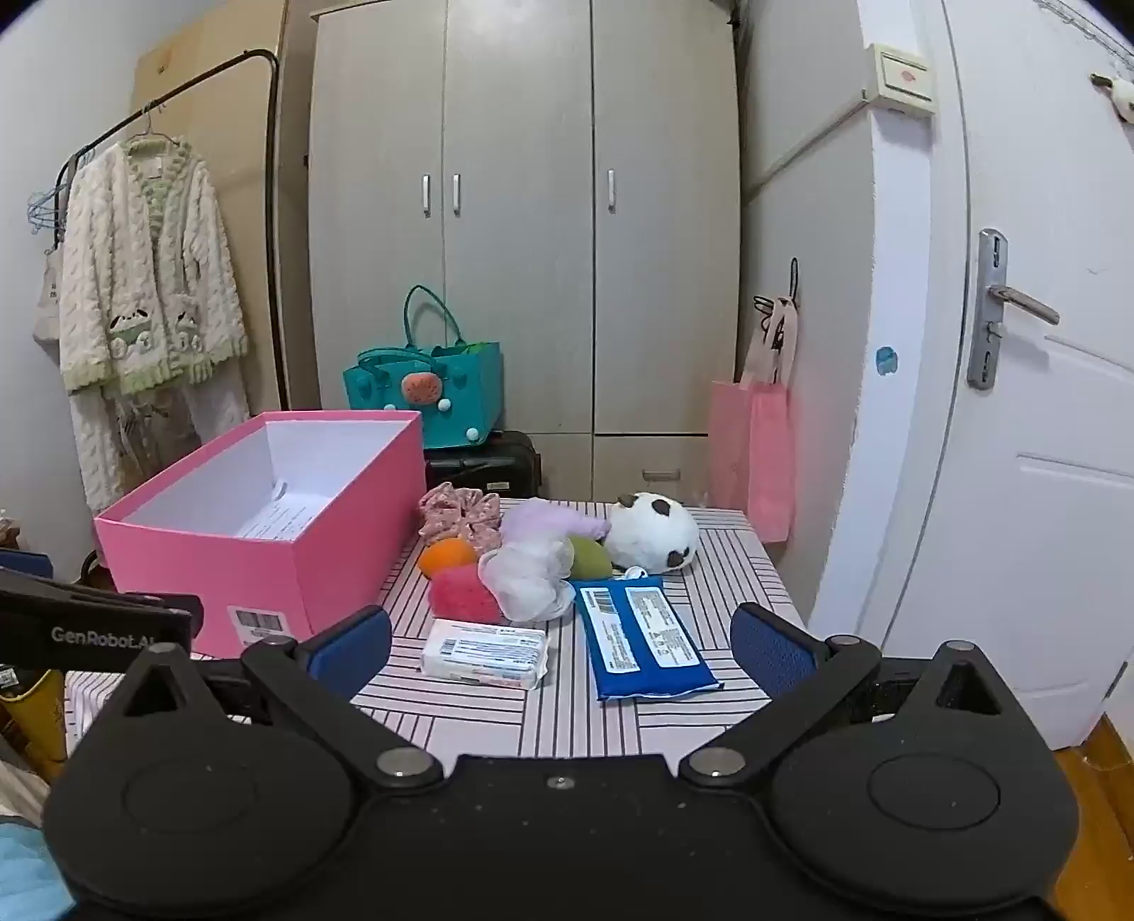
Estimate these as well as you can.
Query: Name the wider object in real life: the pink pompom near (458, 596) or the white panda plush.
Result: white panda plush
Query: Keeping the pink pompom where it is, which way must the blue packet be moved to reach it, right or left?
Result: left
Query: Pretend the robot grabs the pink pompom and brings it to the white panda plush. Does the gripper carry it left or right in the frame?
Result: right
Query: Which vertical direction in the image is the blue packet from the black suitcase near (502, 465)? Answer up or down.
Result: down
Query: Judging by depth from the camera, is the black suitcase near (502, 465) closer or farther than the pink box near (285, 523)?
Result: farther
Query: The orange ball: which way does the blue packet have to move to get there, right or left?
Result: left
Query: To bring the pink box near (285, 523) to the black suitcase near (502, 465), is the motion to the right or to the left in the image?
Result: right
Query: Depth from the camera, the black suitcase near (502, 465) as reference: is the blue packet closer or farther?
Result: closer
